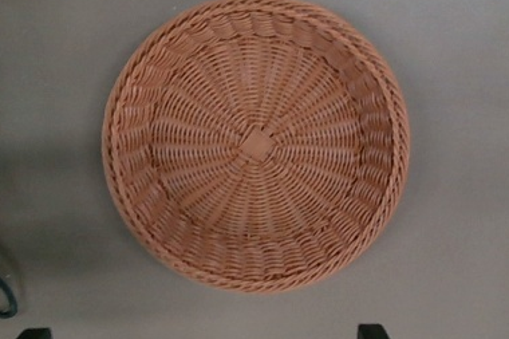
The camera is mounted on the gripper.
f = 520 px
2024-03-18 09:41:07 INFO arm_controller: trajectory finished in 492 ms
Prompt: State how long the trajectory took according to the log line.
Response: The trajectory took 492 ms.

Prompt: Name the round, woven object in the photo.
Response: It is a wicker basket.

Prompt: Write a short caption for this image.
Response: An empty, round reddish-brown wicker basket sits on a plain grey surface.

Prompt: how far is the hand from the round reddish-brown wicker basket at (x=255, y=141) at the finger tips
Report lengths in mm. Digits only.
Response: 383

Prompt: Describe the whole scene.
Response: A round, reddish-brown woven basket sits empty on a plain grey surface, seen from above. Part of a dark, curved object shows at the left edge, and two dark tips, probably the gripper's, poke in along the bottom.

